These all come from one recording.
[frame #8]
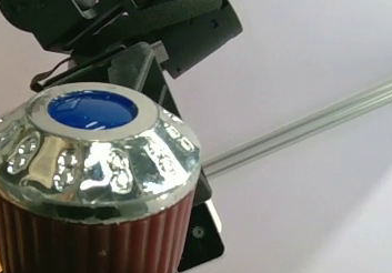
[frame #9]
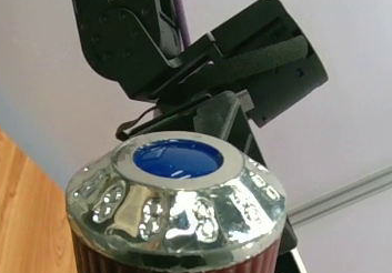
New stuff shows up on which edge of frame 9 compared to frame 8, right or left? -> Left.
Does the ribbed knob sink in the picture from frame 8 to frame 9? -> Yes.
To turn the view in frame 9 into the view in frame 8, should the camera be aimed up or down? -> Down.
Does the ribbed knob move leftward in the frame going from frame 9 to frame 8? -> Yes.
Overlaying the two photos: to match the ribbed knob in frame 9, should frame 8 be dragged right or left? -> Right.
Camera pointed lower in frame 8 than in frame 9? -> Yes.
